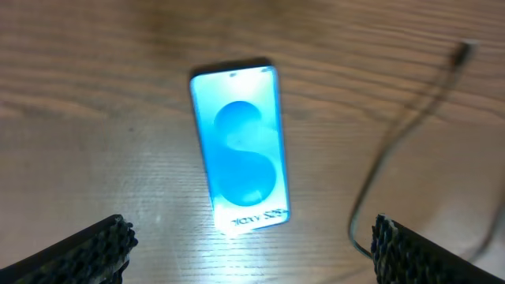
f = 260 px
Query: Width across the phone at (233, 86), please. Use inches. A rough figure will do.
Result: Around 3 inches.
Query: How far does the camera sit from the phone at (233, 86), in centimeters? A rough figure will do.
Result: Around 22 centimeters.
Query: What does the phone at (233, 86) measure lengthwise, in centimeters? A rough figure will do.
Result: Around 16 centimeters.
